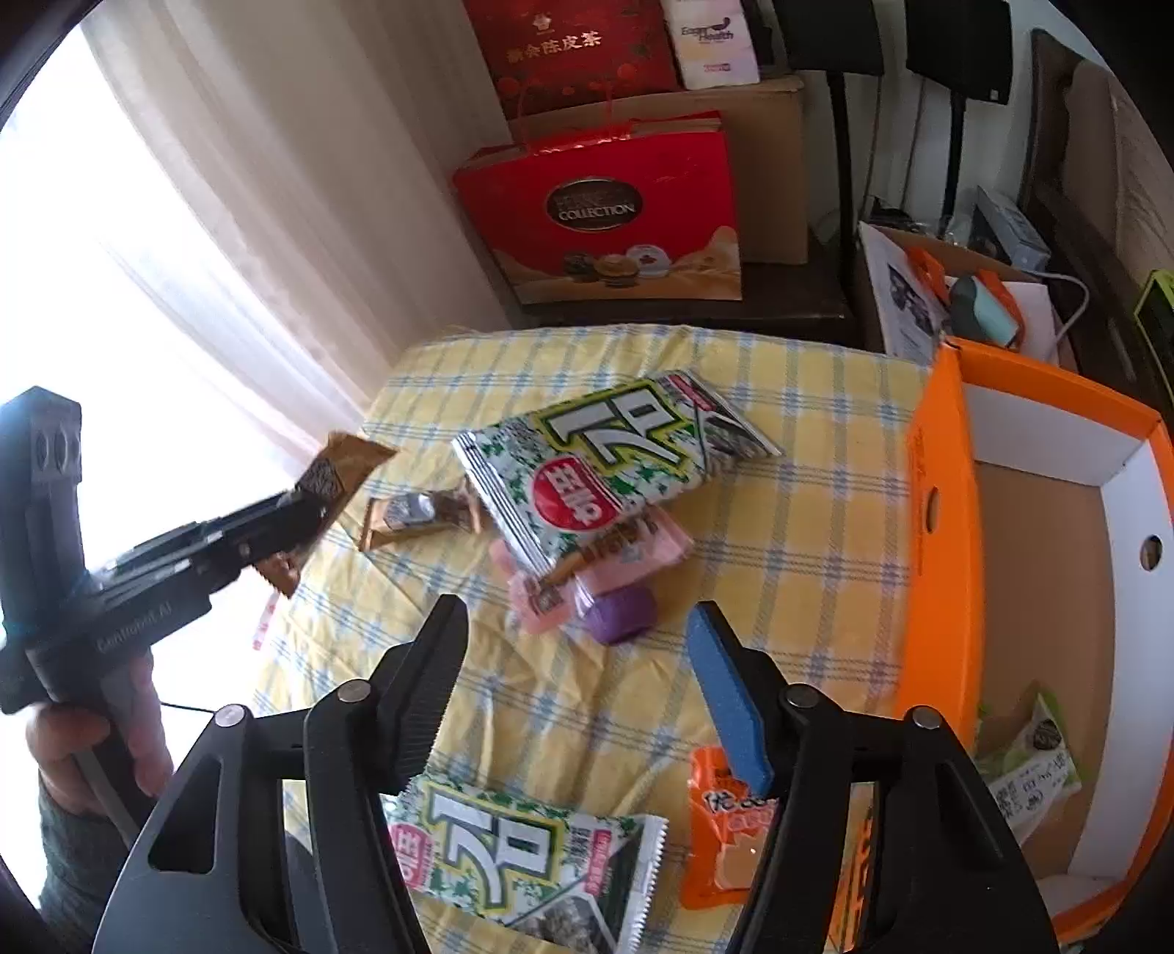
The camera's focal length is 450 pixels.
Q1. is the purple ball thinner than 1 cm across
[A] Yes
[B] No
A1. [B]

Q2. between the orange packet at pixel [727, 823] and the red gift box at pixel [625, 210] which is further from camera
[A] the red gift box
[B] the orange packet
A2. [A]

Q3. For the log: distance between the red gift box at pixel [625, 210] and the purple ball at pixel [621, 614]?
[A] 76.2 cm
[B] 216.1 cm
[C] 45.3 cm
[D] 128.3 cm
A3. [C]

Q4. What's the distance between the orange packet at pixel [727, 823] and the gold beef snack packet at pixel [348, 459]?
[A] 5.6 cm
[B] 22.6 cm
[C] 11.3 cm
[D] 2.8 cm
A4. [B]

